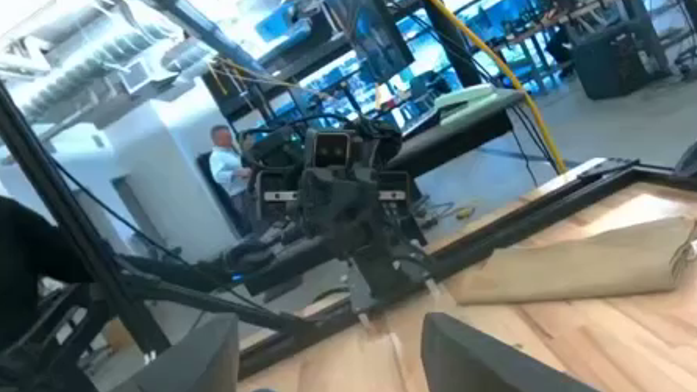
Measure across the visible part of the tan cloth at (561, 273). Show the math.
Actual span ≈ 25.8 cm
Endpoints: (452, 294), (689, 250)
Span in the image = √((689 - 452)² + (294 - 250)²) = 241 px
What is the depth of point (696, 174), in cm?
57.3
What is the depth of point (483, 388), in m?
0.080
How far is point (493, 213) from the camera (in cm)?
81.8
